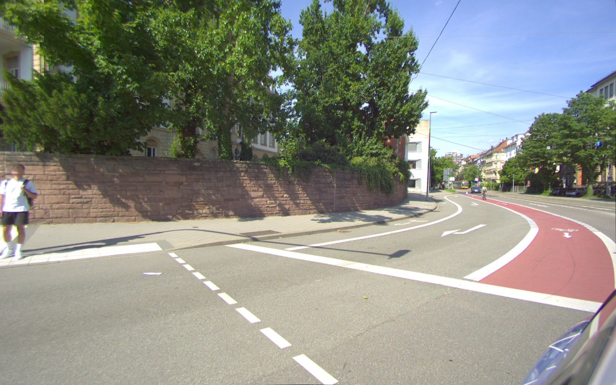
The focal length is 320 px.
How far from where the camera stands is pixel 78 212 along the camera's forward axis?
36.4 ft

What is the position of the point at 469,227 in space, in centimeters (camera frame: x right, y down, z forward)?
(642, 146, 1232)

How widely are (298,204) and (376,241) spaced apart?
21.5ft

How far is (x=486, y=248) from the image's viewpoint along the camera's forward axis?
809 cm

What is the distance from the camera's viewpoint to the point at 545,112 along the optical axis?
62.4 m

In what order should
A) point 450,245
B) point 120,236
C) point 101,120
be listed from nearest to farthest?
point 450,245, point 120,236, point 101,120

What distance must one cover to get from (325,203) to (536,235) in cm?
894

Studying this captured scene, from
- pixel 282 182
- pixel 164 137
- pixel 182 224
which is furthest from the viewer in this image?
pixel 164 137

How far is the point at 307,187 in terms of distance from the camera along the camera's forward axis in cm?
1567

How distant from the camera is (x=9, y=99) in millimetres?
9298

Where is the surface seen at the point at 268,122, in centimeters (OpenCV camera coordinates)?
(-161, -286, 1426)

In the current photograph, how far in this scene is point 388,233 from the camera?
10.9 meters

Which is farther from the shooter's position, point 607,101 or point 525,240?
point 607,101

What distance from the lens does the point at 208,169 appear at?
12804 mm

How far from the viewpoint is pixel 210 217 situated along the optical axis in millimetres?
12937

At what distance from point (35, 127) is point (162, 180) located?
3.99m

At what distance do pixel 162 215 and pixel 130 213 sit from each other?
107 centimetres

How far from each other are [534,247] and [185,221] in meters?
11.1

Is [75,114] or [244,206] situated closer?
[75,114]

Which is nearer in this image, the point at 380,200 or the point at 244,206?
the point at 244,206

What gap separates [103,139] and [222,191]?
449 cm

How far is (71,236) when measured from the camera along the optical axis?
29.1 ft

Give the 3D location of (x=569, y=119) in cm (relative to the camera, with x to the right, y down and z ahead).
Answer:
(3950, -994, 4726)
